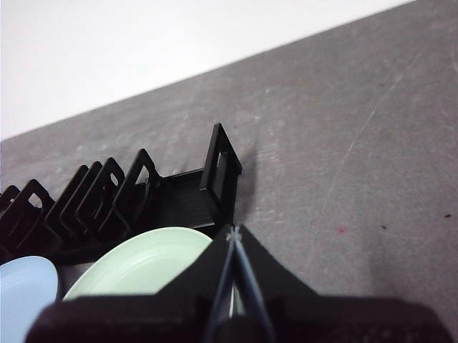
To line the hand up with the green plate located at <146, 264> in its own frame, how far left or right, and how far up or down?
left: 9.2cm; down: 14.3cm

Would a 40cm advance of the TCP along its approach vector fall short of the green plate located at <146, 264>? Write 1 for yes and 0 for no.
0

